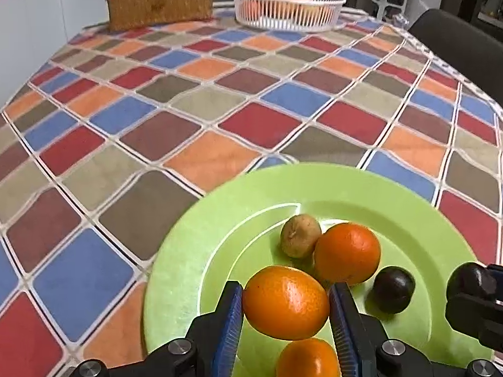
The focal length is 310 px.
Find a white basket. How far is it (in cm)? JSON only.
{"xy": [289, 19], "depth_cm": 55.8}
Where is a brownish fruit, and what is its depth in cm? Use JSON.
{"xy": [300, 234], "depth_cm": 18.5}
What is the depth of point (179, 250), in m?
0.179
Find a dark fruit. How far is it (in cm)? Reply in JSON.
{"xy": [394, 288], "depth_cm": 16.9}
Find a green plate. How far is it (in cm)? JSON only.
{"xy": [189, 267], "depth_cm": 17.5}
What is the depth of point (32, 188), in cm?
22.5
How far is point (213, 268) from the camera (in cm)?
18.1
